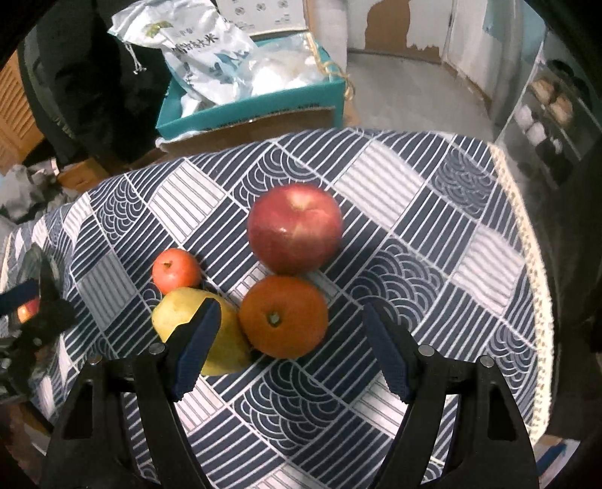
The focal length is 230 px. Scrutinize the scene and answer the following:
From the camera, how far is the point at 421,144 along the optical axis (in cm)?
21.4

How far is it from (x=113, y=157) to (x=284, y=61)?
29.72 inches

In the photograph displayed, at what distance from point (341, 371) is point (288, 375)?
45 millimetres

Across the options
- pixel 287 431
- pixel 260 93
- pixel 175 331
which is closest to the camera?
pixel 175 331

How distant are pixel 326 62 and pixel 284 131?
0.155 metres

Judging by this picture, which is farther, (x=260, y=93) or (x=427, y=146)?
(x=260, y=93)

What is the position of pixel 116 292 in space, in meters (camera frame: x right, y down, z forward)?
(-0.199, 0.056, 0.206)

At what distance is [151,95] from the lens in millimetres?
405

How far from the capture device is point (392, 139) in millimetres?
218

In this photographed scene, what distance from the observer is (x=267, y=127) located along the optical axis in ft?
1.266

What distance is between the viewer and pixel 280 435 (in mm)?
146

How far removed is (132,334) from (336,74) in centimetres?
46.5

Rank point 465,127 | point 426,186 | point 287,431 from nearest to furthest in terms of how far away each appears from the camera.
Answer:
point 287,431, point 426,186, point 465,127

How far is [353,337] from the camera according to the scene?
6.96 inches

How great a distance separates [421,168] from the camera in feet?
0.696

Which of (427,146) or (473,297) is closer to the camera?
(473,297)

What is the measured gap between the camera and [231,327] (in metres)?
0.154

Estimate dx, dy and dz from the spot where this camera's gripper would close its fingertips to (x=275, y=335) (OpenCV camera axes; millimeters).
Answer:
(-11, 23, 12)

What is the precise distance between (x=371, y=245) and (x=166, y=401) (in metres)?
0.195

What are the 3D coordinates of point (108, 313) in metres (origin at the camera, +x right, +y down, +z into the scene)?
(-0.209, 0.080, 0.196)

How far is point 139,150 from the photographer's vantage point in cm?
62.1

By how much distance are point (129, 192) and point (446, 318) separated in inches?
14.91

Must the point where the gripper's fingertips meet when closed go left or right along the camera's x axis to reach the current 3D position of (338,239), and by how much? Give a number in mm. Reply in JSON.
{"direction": "right", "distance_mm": 32}

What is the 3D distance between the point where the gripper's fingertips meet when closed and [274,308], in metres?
0.020

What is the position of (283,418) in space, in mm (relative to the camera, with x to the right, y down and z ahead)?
(-6, 146, 154)

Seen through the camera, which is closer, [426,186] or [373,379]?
[373,379]

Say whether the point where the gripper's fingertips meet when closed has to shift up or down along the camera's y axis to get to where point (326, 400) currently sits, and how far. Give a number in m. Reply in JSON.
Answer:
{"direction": "down", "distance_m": 0.093}
